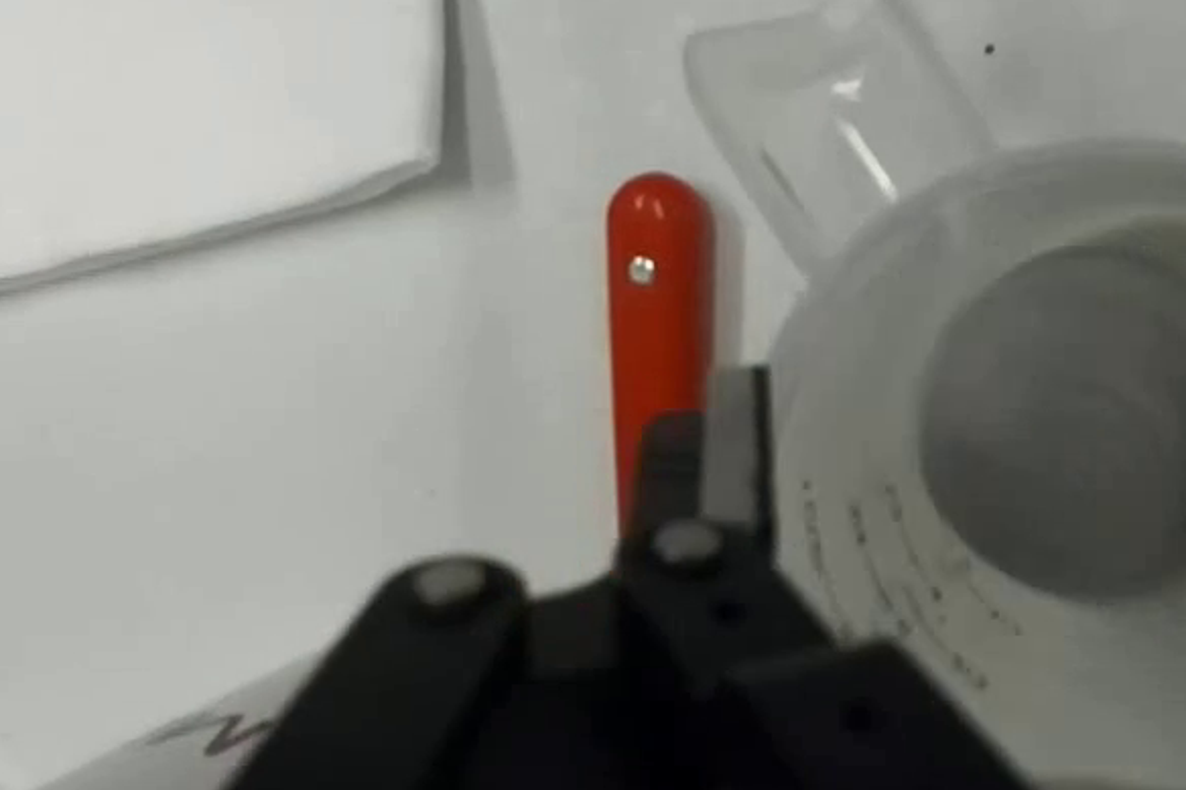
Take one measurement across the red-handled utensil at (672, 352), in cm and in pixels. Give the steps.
Real span ~ 1.8 cm
Opposite edges: (610, 352), (713, 352)
Span in the image = 713 - 610 = 103 px
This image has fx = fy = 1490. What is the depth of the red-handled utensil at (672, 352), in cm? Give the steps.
Depth = focal length * real span / span in the image = 1490 * 1.8 / 103 = 26.0 cm
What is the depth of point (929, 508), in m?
0.206
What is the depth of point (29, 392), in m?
0.330
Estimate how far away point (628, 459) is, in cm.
26.7
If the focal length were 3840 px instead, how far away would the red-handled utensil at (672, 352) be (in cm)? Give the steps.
Depth = focal length * real span / span in the image = 3840 * 1.8 / 103 = 67.1 cm
